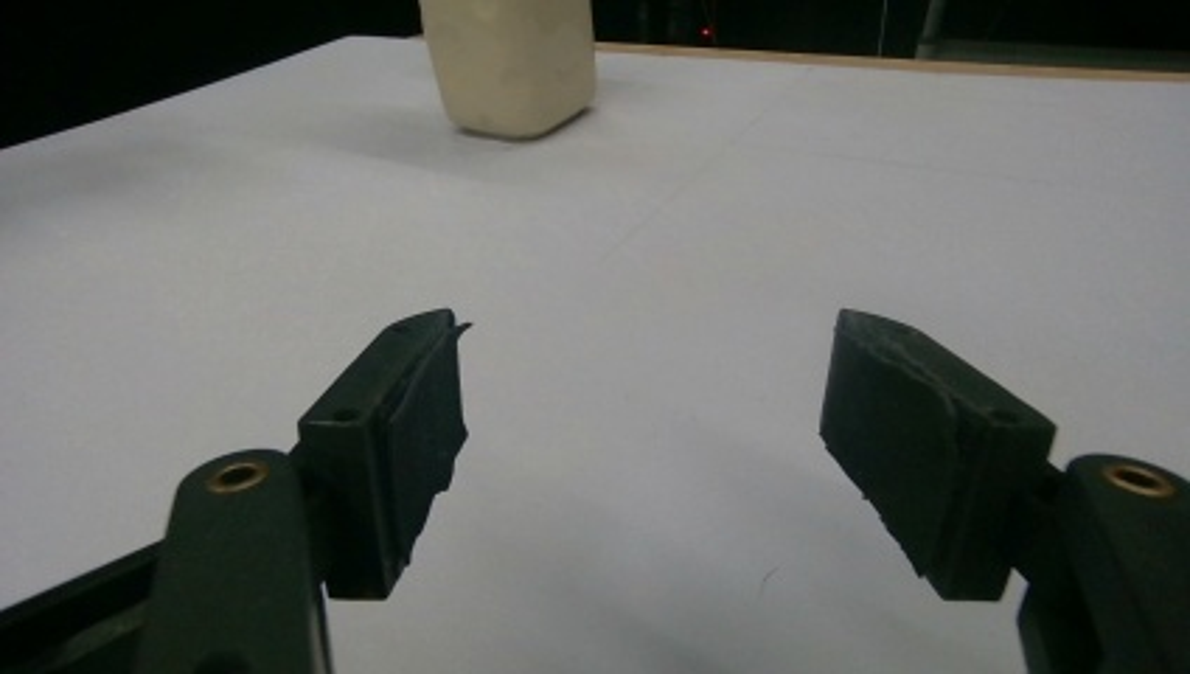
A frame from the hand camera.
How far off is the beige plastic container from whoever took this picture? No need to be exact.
13 in
